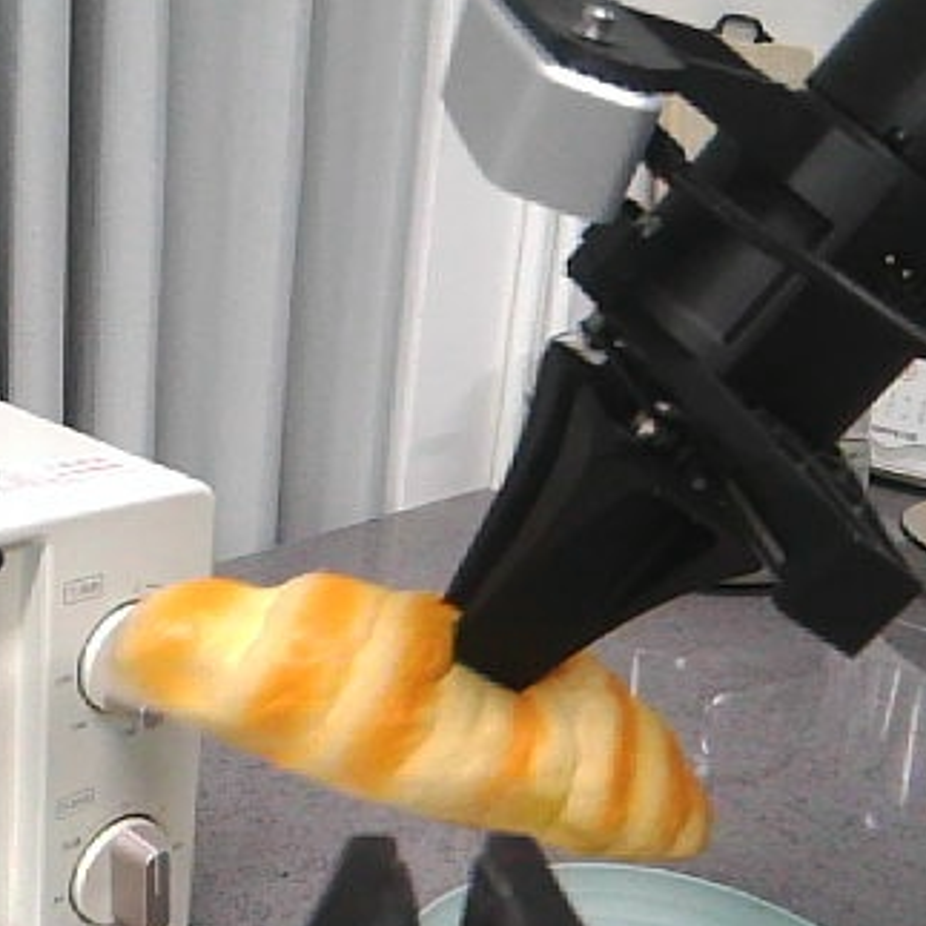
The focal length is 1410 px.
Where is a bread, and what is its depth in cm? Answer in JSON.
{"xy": [319, 672], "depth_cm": 30.0}
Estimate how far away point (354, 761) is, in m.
0.299
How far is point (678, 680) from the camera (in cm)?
82.9
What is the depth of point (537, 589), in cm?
29.8
